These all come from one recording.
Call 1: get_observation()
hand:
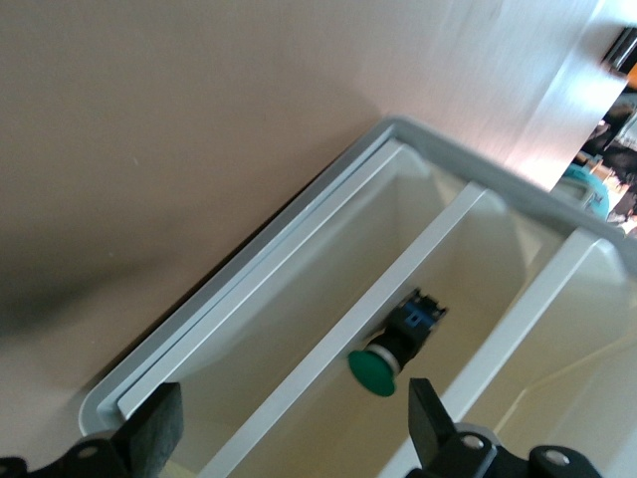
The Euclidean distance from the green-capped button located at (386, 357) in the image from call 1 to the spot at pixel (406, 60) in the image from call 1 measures 20.2 centimeters.
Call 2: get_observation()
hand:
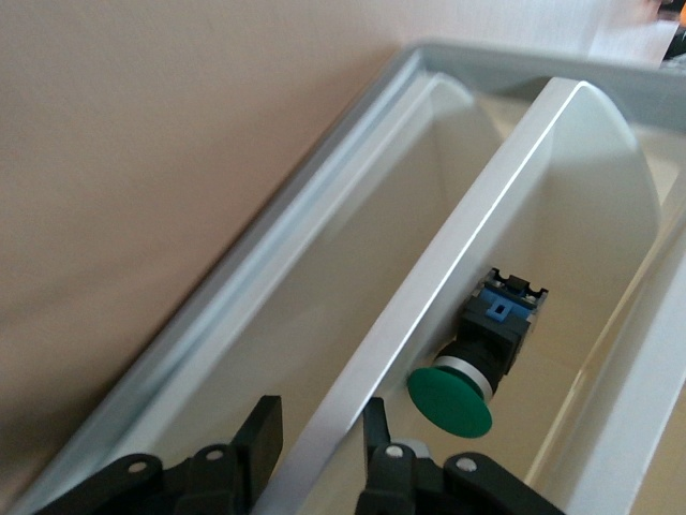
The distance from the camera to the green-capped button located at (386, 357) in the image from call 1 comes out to 25.4 centimeters.
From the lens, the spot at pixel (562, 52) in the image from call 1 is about 50.1 centimeters away.
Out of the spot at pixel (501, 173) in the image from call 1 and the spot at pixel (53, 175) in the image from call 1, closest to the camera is the spot at pixel (53, 175) in the image from call 1.
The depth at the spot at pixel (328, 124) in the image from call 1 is 24.8 centimeters.
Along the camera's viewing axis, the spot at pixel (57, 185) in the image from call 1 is 15.0 centimeters out.
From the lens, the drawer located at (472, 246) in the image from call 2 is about 15.9 centimeters away.
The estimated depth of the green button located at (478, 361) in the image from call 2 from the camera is 17.7 centimeters.
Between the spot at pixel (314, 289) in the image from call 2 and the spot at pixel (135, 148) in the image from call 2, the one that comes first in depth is the spot at pixel (135, 148) in the image from call 2.
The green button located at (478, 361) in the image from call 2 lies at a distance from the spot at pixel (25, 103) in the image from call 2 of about 17.7 centimeters.
